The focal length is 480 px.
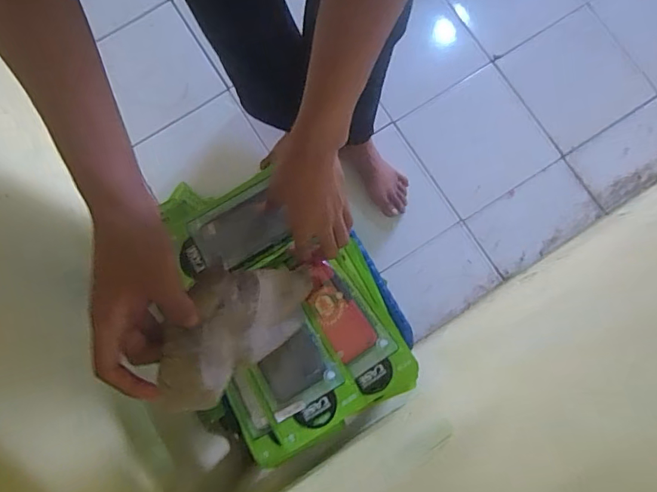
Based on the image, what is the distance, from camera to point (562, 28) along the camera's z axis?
1255 millimetres

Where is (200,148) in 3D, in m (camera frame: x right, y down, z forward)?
(-0.327, -0.248, 1.218)

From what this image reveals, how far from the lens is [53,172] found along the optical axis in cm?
94.4

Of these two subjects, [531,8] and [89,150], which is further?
[531,8]

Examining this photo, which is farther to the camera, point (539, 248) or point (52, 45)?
point (539, 248)

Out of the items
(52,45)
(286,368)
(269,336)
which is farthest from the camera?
(286,368)

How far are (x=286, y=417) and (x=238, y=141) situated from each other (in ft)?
2.668

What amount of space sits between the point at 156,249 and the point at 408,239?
33.68 inches

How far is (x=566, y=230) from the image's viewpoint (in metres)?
1.145

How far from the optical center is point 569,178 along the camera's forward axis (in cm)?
117.6

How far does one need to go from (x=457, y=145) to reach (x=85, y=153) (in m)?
1.012

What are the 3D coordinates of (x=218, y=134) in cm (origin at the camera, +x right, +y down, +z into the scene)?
(-28.1, -28.7, 122.4)

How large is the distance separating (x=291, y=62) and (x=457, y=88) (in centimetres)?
49.4

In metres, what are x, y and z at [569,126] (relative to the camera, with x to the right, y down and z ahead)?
(0.608, -0.302, 1.205)

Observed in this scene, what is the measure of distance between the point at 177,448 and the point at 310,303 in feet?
1.132

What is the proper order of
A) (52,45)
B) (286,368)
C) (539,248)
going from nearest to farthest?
1. (52,45)
2. (286,368)
3. (539,248)

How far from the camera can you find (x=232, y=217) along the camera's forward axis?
0.617 metres

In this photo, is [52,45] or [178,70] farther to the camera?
[178,70]

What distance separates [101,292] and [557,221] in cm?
107.9

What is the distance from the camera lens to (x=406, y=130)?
120.7cm

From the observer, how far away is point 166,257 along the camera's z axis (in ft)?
1.205

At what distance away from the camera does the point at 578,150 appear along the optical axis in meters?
1.189

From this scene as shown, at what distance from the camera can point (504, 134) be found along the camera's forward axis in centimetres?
121.8
